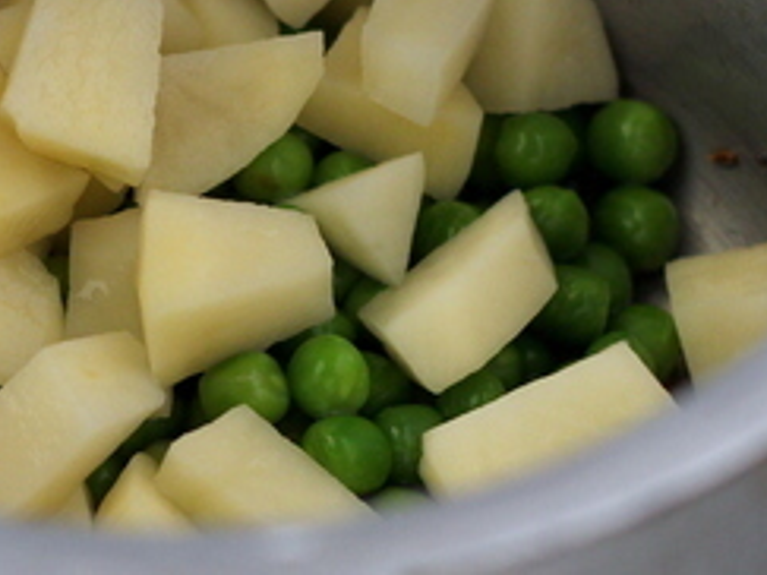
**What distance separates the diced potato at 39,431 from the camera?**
Roughly 12.9 inches.

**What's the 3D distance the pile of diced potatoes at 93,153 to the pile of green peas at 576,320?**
About 2.3 inches apart.

